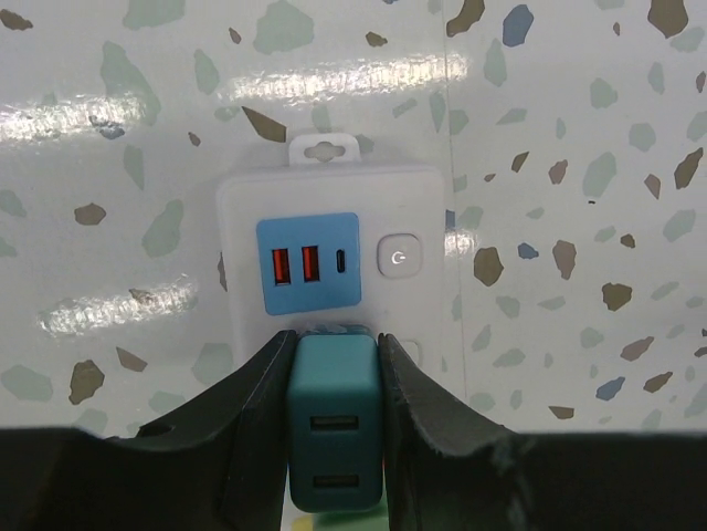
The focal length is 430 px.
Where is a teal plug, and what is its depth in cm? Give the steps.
Pixel: (334, 425)
Endpoints: (289, 424), (381, 422)
Span in the image = sqrt((381 - 289)^2 + (424 - 422)^2) = 92 px
Physical span: about 2.4 cm
Distance from the camera = focal length * physical span / span in the image = 430 * 2.4 / 92 = 11.2 cm
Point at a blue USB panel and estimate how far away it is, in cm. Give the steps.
Pixel: (310, 264)
Endpoints: (261, 268), (359, 260)
Span in the image = sqrt((359 - 261)^2 + (268 - 260)^2) = 98 px
Physical span: about 3.2 cm
Distance from the camera = focal length * physical span / span in the image = 430 * 3.2 / 98 = 14.0 cm
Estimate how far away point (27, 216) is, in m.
0.15
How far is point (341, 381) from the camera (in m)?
0.11
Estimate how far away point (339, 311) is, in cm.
15.1
